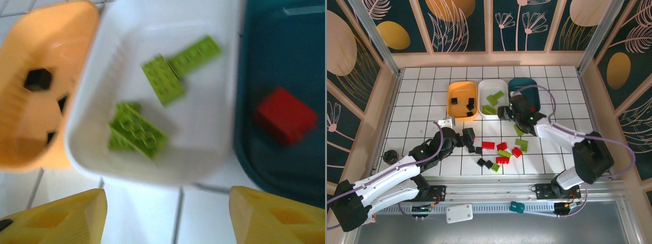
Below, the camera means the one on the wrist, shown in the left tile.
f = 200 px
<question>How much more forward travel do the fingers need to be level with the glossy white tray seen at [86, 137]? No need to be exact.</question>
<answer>13 cm along the approach axis.</answer>
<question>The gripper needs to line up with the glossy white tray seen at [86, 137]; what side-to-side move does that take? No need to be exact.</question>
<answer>For the glossy white tray seen at [86, 137]: 9 cm to the left.</answer>
